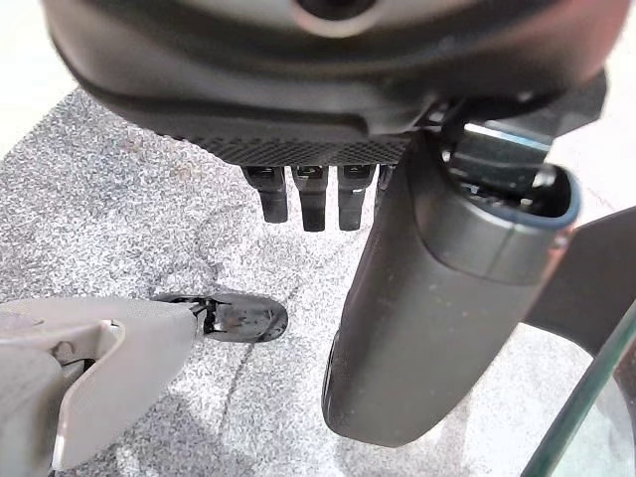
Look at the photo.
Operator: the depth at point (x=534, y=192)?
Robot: 2.2 inches
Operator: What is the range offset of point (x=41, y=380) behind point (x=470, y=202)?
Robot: 2.6 inches
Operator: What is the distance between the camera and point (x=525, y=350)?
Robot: 22.5 inches
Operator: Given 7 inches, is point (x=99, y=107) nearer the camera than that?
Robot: no
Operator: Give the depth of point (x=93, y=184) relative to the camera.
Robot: 17.0 inches
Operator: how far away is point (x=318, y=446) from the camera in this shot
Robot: 17.7 inches
